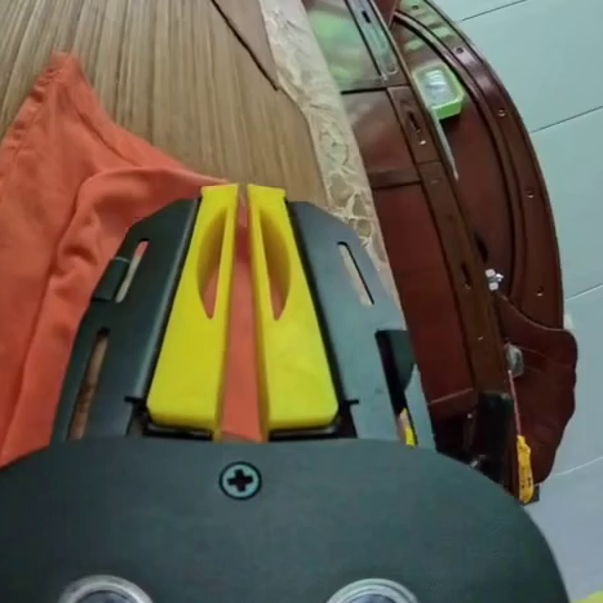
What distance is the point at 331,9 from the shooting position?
1.076m

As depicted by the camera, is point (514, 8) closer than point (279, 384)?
No

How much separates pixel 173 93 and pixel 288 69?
0.632 meters

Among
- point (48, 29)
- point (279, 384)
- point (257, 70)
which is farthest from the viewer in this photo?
point (257, 70)

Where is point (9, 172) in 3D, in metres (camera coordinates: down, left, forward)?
(-0.050, 0.128, 0.119)

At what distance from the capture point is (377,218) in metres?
0.948

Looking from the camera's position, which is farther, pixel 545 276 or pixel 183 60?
pixel 545 276

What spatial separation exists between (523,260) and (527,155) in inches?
13.46

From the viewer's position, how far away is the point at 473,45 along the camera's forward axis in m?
1.079

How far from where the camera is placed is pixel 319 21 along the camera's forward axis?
106.7 centimetres

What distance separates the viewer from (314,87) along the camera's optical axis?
902 millimetres

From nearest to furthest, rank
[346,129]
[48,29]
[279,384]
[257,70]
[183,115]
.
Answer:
[279,384] < [48,29] < [183,115] < [257,70] < [346,129]

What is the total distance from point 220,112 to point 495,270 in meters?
0.960

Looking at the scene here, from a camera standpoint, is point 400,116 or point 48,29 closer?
point 48,29

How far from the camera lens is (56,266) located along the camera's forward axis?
0.140m

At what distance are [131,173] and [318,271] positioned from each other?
0.150 metres

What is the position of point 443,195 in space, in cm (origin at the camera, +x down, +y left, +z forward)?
(-27.4, -40.6, 96.5)

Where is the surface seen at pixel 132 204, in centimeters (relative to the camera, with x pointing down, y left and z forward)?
(-5.2, 9.5, 18.6)

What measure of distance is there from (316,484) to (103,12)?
31.5cm

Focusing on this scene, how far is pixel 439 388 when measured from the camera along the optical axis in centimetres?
90.1

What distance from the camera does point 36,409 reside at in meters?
0.119

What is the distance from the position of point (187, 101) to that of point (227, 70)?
0.538 ft

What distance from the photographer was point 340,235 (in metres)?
0.102
